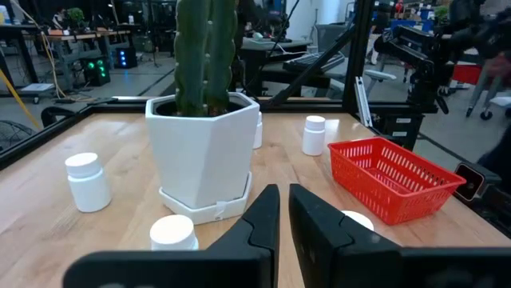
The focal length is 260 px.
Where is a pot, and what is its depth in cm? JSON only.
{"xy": [204, 152], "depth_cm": 27.8}
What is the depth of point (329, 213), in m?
0.076
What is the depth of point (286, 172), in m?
0.447
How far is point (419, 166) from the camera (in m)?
0.379
